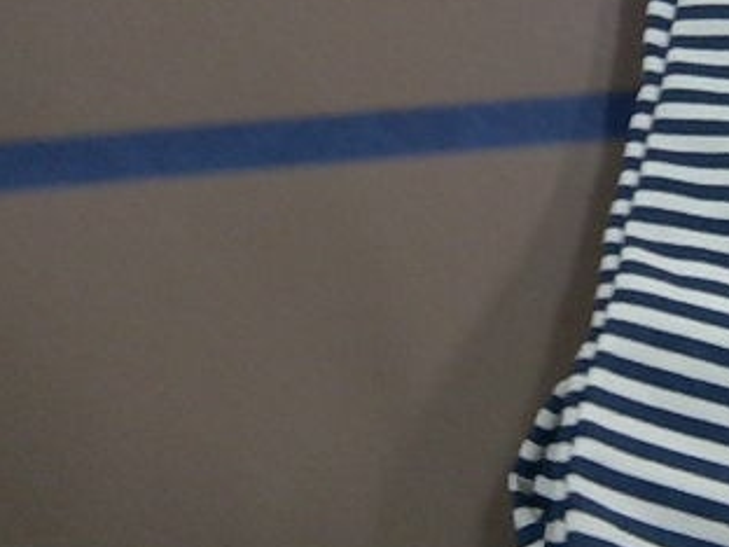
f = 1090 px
the surface at column 681, row 206 z-depth (inches) = 8.7
estimated depth of the surface at column 475, row 517 (inches) = 8.5
the surface at column 524, row 153 depth (inches) = 8.7
